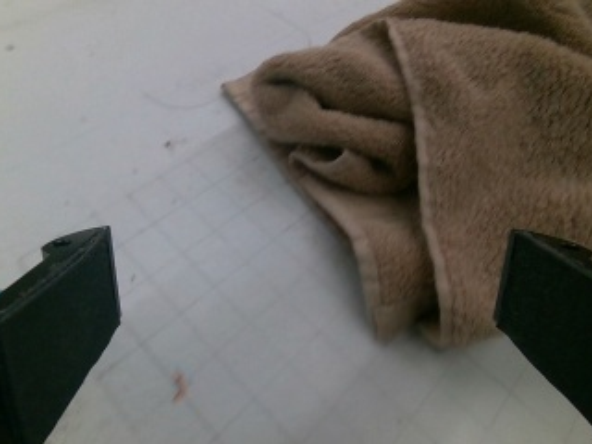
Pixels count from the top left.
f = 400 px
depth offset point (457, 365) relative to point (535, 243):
8.7cm
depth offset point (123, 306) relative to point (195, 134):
-7.0cm
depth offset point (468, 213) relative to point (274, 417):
2.4cm
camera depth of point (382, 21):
19.9cm
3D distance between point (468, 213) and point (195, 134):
15.7cm
